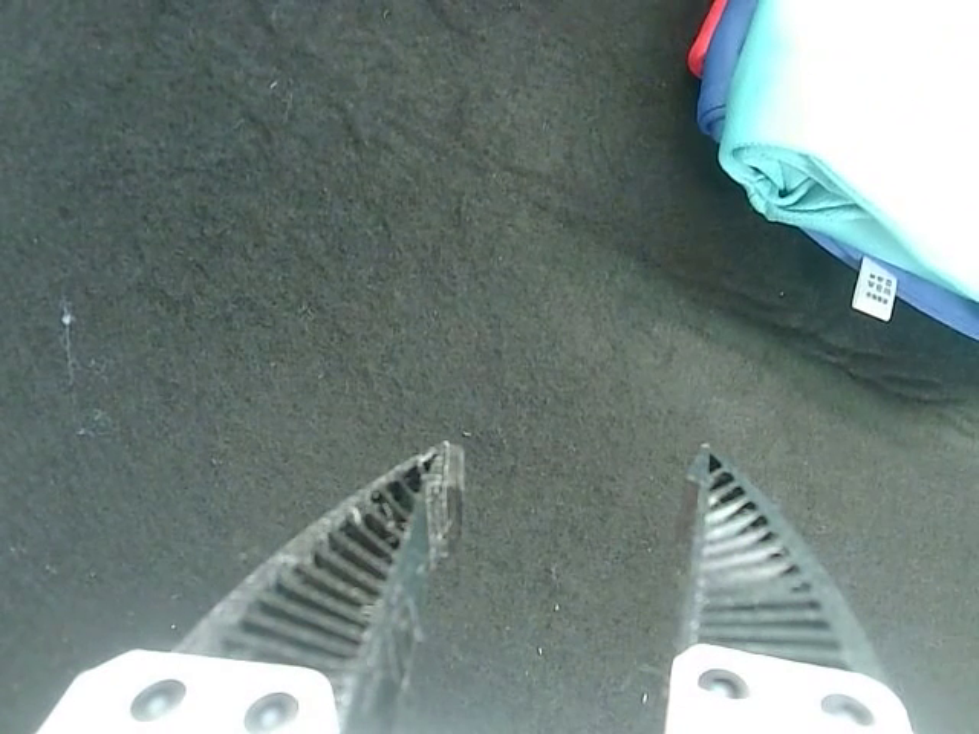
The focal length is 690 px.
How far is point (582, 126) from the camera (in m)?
0.248
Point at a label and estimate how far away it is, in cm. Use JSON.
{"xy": [872, 289], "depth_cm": 23.4}
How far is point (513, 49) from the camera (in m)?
0.247
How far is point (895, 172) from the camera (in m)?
0.201
